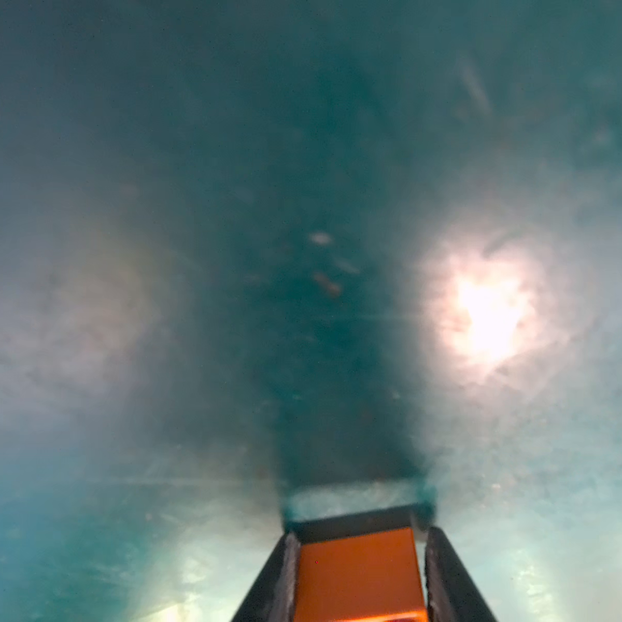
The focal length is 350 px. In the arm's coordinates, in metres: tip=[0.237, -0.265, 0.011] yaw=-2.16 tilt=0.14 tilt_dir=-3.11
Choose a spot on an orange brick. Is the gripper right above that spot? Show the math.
Orange brick: pixel (358, 571)
Going straight down, the gripper lands at: (363, 524)
Gap right in the picture: about -0.002 m
Gap up in the picture: about -0.006 m
Picture right, in the arm's axes = (cos(yaw), sin(yaw)) = (cos(-2.16), sin(-2.16)) = (-0.556, -0.831)
Picture up, in the arm's axes = (-sin(yaw), cos(yaw)) = (0.831, -0.556)
Move = gap right * picture right + gap up * picture up = -0.002 * (-0.556, -0.831) + (-0.006) * (0.831, -0.556) = (-0.004, 0.005) m
New position = tip + move = (0.237, -0.265) + (-0.004, 0.005) = (0.233, -0.260) m
Length of the move = sqrt((-0.004)^2 + 0.005^2) = 0.006 m
Lined up (within 0.02 m)? 0.006 < 0.02, so yes
